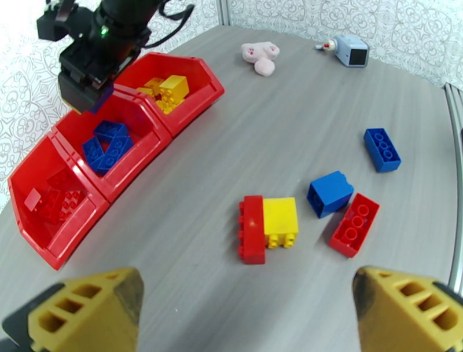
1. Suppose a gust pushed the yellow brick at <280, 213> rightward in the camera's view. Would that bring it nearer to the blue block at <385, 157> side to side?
yes
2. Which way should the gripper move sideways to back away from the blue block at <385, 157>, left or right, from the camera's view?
left
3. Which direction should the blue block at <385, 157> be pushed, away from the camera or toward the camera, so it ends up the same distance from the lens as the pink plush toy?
away from the camera
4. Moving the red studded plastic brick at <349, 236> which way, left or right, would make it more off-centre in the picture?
right
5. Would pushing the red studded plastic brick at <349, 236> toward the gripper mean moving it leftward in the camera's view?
yes
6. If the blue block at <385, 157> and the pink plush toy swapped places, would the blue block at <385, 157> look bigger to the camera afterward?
no
